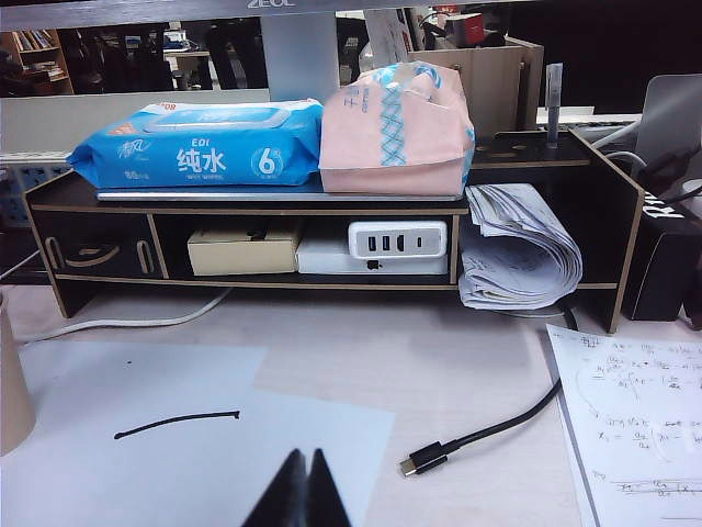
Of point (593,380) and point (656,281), point (656,281) is higher.
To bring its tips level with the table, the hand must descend 17 centimeters.
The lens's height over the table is 24 centimeters.
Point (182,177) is 13 centimeters above the table.
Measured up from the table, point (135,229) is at 9 centimeters.
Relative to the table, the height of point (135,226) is 9 centimeters.
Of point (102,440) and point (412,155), point (102,440) is lower.
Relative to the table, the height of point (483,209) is 11 centimeters.
